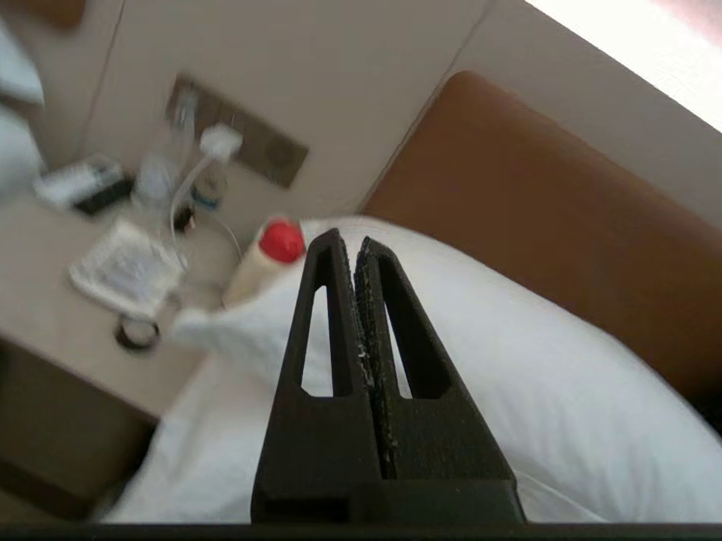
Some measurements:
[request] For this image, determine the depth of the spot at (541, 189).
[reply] approximately 34.2 in
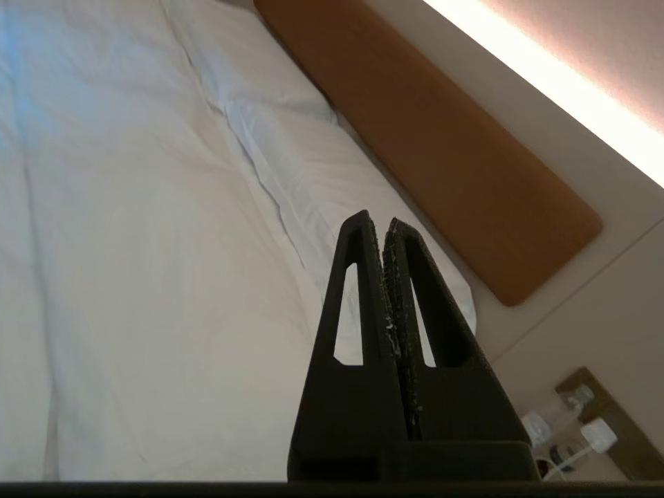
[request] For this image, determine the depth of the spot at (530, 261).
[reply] approximately 41.6 in
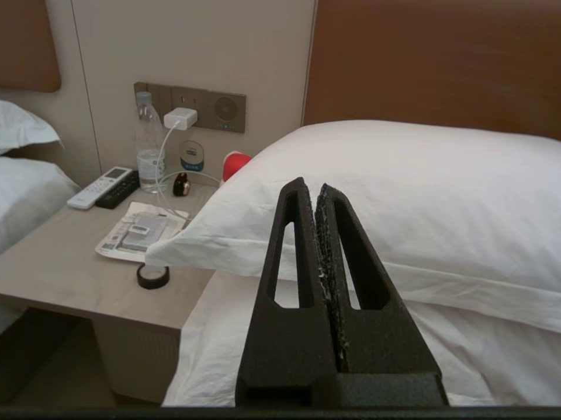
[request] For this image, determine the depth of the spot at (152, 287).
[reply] approximately 26.7 in
